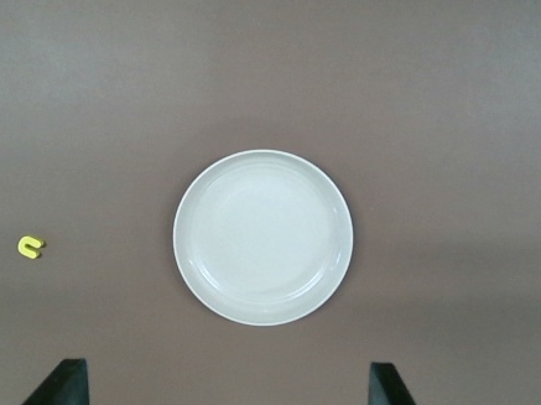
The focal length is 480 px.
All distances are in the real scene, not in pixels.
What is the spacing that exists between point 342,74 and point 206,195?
0.20 meters

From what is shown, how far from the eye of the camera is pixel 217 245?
547 mm

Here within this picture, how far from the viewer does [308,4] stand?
0.52 meters

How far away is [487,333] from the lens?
1.846 feet

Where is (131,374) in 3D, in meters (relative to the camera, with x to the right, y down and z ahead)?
(-0.168, 0.208, 0.577)

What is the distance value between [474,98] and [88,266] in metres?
0.48

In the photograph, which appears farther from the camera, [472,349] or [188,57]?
[472,349]

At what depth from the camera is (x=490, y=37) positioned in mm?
519

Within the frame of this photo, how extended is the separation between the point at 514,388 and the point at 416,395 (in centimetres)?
11.6

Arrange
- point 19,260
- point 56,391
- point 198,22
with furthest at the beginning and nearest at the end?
point 19,260
point 198,22
point 56,391

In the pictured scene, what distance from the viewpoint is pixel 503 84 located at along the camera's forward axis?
1.724 feet

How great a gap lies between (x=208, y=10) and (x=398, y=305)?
0.40 m

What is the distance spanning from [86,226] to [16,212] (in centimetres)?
8.3

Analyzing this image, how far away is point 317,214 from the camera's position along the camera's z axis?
541 millimetres

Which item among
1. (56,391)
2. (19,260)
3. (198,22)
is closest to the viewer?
(56,391)

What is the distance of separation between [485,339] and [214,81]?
43.3 centimetres

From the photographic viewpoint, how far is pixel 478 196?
542mm

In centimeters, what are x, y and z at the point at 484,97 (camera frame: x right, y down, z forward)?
(23.6, -11.6, 52.8)

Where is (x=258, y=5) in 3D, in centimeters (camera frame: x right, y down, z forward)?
(-1.4, -21.4, 51.7)

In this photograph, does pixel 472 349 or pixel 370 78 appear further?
pixel 472 349

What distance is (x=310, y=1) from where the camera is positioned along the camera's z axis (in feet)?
1.69

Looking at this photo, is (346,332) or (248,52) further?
(346,332)

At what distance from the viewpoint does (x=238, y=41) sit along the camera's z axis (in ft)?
1.71
